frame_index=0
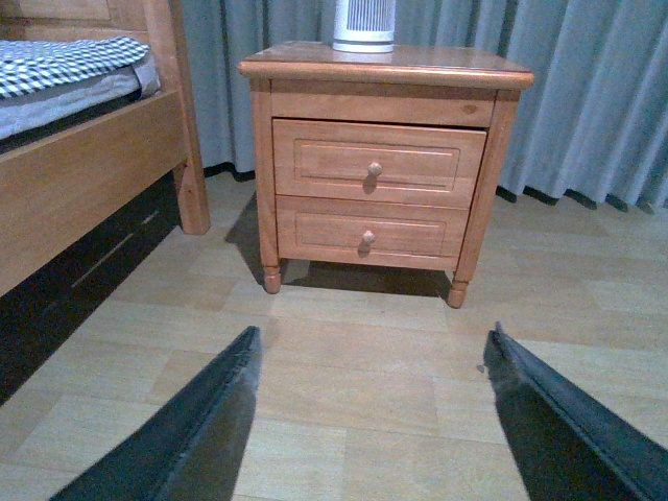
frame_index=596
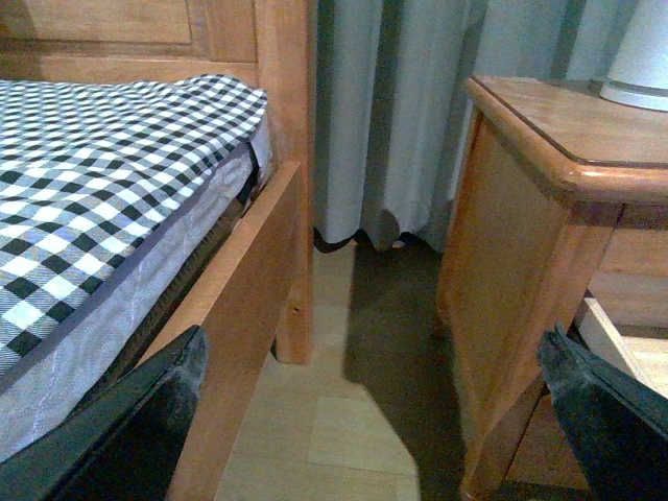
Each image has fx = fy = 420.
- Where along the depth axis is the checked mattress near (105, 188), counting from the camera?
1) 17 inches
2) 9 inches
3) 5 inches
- 2
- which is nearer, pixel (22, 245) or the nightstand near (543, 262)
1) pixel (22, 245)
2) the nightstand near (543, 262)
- 1
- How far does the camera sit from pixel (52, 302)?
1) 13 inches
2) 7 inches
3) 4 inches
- 2
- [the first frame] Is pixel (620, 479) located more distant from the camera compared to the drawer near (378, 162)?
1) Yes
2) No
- 2
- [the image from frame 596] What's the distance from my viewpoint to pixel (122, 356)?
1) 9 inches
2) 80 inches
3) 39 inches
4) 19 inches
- 1
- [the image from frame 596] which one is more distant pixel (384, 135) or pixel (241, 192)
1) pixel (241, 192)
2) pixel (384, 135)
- 2
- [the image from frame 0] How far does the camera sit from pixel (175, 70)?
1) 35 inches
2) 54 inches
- 1
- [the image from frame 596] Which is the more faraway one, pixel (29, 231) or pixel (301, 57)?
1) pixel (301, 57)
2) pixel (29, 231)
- 1
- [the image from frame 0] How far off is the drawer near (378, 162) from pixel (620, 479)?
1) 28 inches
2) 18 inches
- 1
